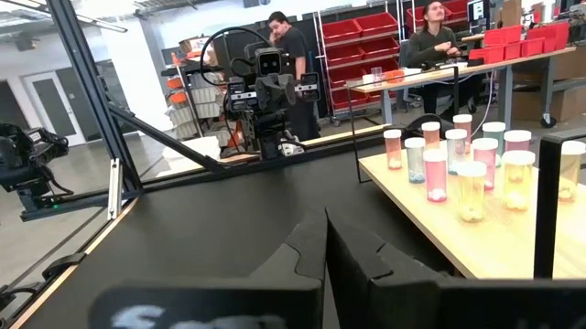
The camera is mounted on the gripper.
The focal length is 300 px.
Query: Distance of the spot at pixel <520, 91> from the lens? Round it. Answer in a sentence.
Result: The camera's distance to the spot at pixel <520, 91> comes out to 3.0 m.
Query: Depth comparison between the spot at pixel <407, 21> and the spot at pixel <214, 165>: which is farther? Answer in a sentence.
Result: Comparing how far the spot at pixel <407, 21> and the spot at pixel <214, 165> are from the camera, the farther is the spot at pixel <407, 21>.
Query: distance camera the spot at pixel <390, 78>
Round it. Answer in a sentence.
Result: The spot at pixel <390, 78> lies at roughly 2.5 m from the camera.
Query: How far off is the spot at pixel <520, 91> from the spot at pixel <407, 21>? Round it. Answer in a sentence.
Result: From the spot at pixel <407, 21> to the spot at pixel <520, 91> it is 1.9 m.
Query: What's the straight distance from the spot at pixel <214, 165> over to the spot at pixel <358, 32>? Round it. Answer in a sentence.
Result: Measured in 3D, the distance from the spot at pixel <214, 165> to the spot at pixel <358, 32> is 4.1 m.
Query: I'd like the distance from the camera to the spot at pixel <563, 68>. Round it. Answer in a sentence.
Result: Along the camera's viewing axis, the spot at pixel <563, 68> is 2.7 m out.
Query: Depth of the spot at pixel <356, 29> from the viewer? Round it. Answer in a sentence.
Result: Measured from the camera, the spot at pixel <356, 29> is 4.2 m away.
